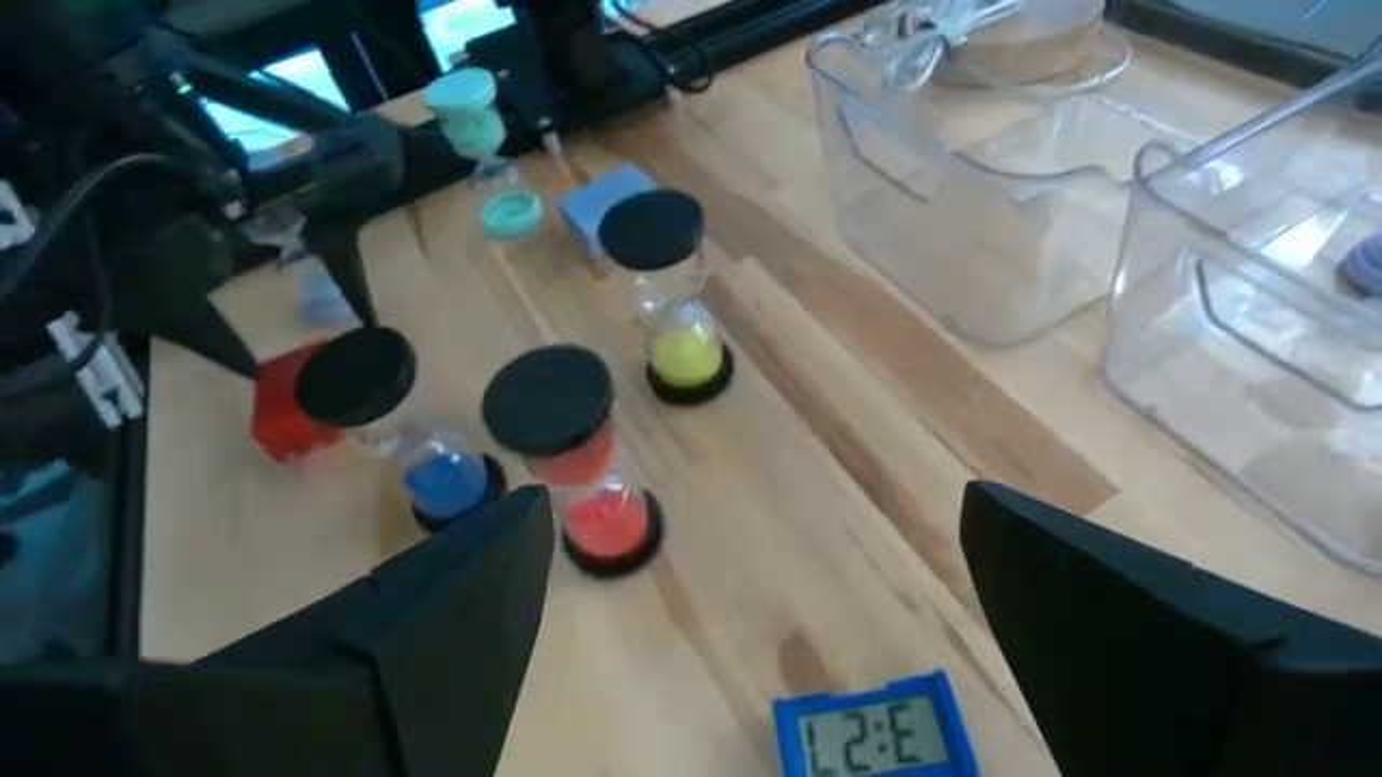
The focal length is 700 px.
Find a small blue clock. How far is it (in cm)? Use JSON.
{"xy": [869, 730], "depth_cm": 23.7}
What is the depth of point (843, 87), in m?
0.33
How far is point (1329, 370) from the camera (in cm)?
22.3
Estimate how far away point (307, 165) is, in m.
0.30
